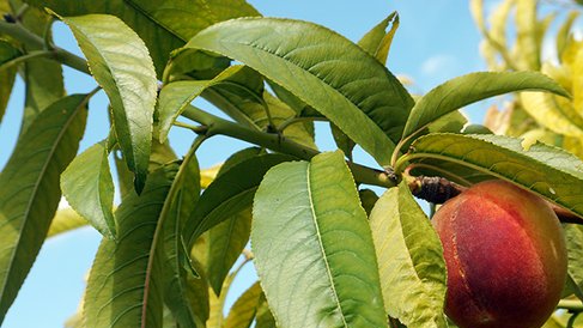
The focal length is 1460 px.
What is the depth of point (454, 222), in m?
0.576
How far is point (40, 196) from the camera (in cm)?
70.2
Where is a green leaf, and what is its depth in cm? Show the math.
Location: (320, 76)
Edge pixels: (222, 23), (404, 123)
Size in the image = sqrt((404 - 222)^2 + (123 - 23)^2) = 208 px
Actual size: about 8.2 cm
Distance from the camera = focal length * actual size / size in the image = 1460 * 8.2 / 208 = 57.6 cm
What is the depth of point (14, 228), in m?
0.687
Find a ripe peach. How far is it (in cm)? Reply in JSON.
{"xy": [500, 260], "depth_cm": 56.7}
